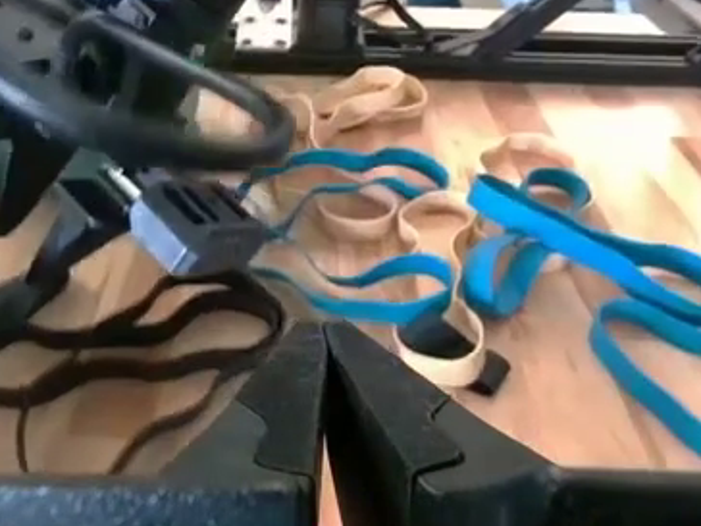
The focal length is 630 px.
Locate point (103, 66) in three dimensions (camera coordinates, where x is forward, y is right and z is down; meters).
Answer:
(0.205, -0.086, -0.068)

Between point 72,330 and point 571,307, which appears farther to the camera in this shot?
point 571,307

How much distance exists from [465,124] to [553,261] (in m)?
0.170

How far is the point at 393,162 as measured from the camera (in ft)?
1.413

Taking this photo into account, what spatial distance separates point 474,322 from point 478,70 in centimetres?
32.2

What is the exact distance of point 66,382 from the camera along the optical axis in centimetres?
27.9

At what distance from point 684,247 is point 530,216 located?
113mm

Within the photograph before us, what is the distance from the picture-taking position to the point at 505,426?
0.974 ft

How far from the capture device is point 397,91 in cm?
49.4

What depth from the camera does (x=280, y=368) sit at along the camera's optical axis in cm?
8.4

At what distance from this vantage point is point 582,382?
321 mm

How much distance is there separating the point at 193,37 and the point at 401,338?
0.168m

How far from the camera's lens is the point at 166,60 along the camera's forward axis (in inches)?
8.42

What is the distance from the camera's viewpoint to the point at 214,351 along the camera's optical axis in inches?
11.64

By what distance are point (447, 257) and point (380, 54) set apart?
0.259m

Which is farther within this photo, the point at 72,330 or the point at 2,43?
the point at 72,330

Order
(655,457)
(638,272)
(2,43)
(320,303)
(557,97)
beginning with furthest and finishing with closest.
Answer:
(557,97), (638,272), (320,303), (655,457), (2,43)

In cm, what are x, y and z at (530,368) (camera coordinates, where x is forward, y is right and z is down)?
(32.4, 8.8, 5.2)

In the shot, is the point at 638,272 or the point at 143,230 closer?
the point at 143,230

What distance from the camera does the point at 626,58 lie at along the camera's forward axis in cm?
58.5

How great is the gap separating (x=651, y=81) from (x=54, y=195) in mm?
512

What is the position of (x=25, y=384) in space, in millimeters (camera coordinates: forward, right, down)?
(282, -155, 58)

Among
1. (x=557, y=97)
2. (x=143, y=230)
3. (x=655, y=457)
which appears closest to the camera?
(x=143, y=230)
